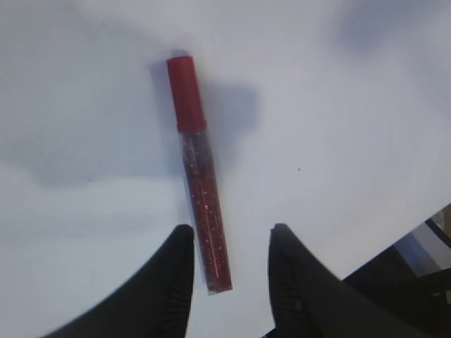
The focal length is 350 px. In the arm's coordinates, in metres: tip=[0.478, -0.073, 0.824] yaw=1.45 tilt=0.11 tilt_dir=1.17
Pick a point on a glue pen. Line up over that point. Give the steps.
Glue pen: pixel (199, 180)
Where the gripper would land: (219, 178)
Offset right in the image: about -0.010 m
Offset up in the image: about 0.001 m
Image right, in the arm's axes = (cos(yaw), sin(yaw)) = (cos(1.45), sin(1.45)) = (0.121, 0.993)
Image up, in the arm's axes = (-sin(yaw), cos(yaw)) = (-0.993, 0.121)
Move = offset right * image right + offset up * image up = -0.010 * (0.121, 0.993) + 0.001 * (-0.993, 0.121) = (-0.002, -0.010) m
New position = tip + move = (0.478, -0.073) + (-0.002, -0.010) = (0.476, -0.083) m
Length of the move = sqrt((-0.002)^2 + (-0.010)^2) = 0.010 m
Lined up before the move (within 0.02 m)? 0.010 < 0.02, so yes
